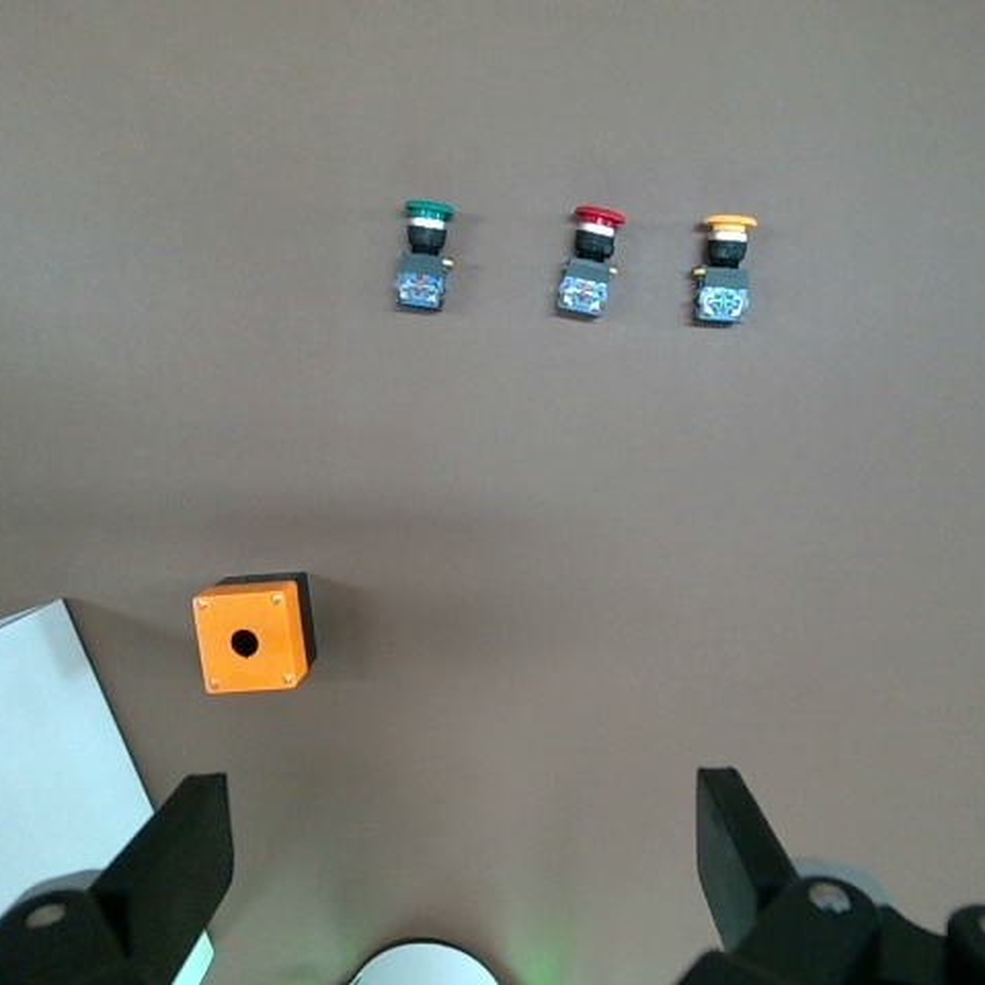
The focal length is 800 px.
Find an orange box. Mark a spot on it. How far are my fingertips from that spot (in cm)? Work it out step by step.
Where the fingertips would meet: at (463, 784), depth ~ 16.4 cm
Orange box: at (253, 616), depth ~ 60.7 cm
Forward = object depth - fingertip depth = 60.7 - 16.4 = 44.3 cm
Right of the fingertips ~ -19.0 cm
Down from the fingertips ~ 3.3 cm
Distance = sqrt(forward**2 + right**2 + down**2) = sqrt(44.3**2 + (-19.0)**2 + 3.3**2) = 48.3 cm
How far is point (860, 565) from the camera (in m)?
0.653
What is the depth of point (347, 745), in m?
0.689
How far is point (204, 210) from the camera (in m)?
0.622
